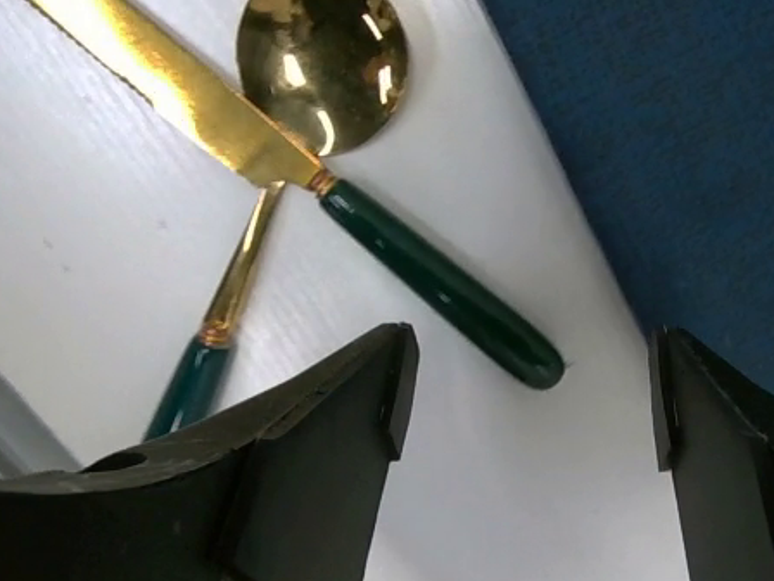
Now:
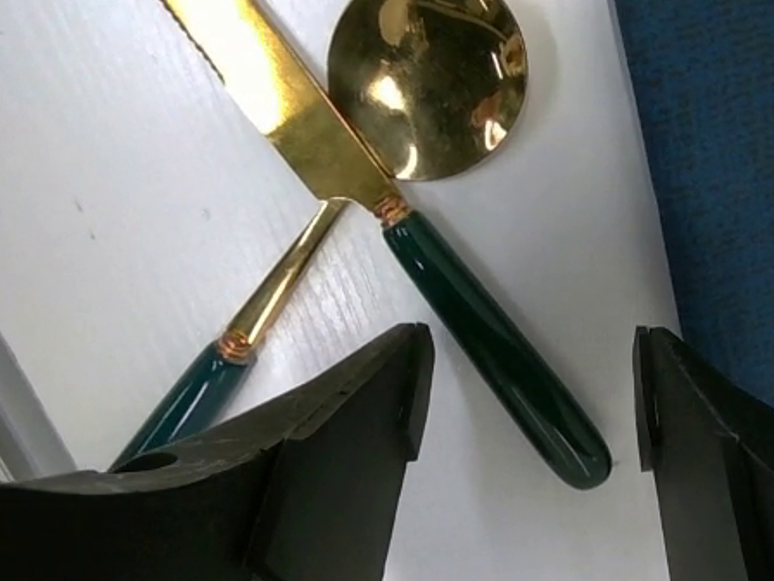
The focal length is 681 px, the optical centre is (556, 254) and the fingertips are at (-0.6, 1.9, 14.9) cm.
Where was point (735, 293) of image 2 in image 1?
[626, 185]
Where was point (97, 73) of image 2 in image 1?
[39, 121]
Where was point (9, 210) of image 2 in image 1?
out of view
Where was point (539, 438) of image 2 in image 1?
[507, 362]
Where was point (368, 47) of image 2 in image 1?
[269, 47]
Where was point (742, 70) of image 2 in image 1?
out of view
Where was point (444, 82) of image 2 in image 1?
[340, 62]
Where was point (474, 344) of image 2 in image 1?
[429, 292]
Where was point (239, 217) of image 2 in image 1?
[191, 220]
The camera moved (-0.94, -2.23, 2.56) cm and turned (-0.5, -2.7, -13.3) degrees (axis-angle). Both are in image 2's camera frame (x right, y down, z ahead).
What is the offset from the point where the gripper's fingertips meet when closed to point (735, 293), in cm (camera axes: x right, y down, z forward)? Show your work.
Match in image 1: (626, 185)
Lens distortion: small
With the camera's turn undone = (626, 185) rotated by (0.5, 2.7, 13.3) degrees = (673, 200)
Parallax in y = 200 - 293 = -93 px
Pixels from centre = 200 - 254 = -54 px
Depth = (focal length × move down - pixels from centre × move ahead) / parallax = (681 × (-2.23) - (-54) × 2.56) / (-93) = (-1518.63 - (-138.24)) / (-93) = -1380.39 / (-93) = 14.8 cm
Right of the camera = (x - centre x) × depth / focal length = (735 - 556) × 14.8 / 681 = 3.9 cm
Down from the camera = (y - centre y) × depth / focal length = (293 - 254) × 14.8 / 681 = 0.8 cm
From the fingertips = (right, down, depth) - fingertips = (3.9, 0.8, 14.8) - (-0.6, 1.9, 14.9) = (4.5, -1.1, -0.1) cm
Between the fingers? maybe
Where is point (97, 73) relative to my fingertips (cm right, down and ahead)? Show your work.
Match in image 1: (39, 121)
Lens distortion: small
With the camera's turn undone = (39, 121) rotated by (0.5, 2.7, 13.3) degrees = (130, 11)
Parallax in y = 11 - 73 = -62 px
Pixels from centre = 11 - 254 = -243 px
Depth = (focal length × move down - pixels from centre × move ahead) / parallax = (681 × (-2.23) - (-243) × 2.56) / (-62) = (-1518.63 - (-622.08)) / (-62) = -896.55 / (-62) = 14.5 cm
Right of the camera = (x - centre x) × depth / focal length = (97 - 556) × 14.5 / 681 = -9.8 cm
Down from the camera = (y - centre y) × depth / focal length = (73 - 254) × 14.5 / 681 = -3.9 cm
From the fingertips = (right, down, depth) - fingertips = (-9.8, -3.9, 14.5) - (-0.6, 1.9, 14.9) = (-9.2, -5.8, -0.4) cm
Between the fingers? no
